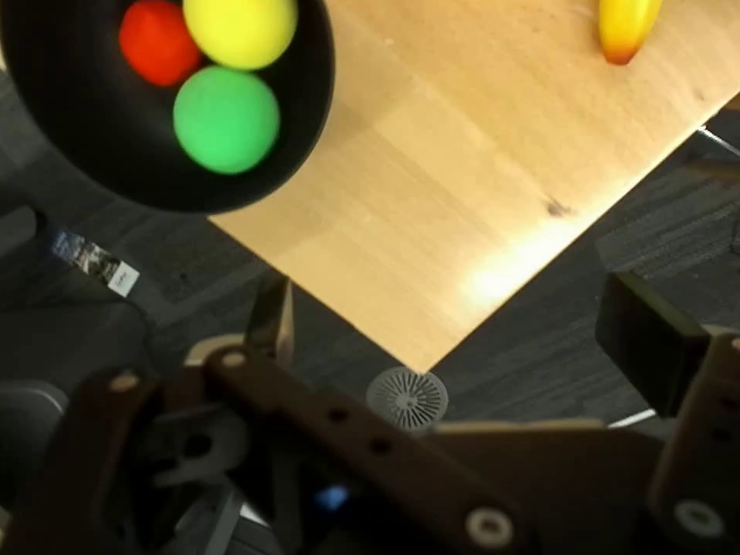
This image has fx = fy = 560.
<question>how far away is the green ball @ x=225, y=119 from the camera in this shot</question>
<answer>308 millimeters.</answer>
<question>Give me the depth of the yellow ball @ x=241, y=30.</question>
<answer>287 millimeters.</answer>
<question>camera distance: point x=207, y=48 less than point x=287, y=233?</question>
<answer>Yes.</answer>
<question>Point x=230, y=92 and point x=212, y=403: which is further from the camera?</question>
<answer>Point x=230, y=92.</answer>
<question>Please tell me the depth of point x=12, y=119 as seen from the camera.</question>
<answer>1205 millimeters.</answer>
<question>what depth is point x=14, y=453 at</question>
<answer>1040 millimeters.</answer>
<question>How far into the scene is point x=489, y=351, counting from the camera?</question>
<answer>1372 millimeters.</answer>
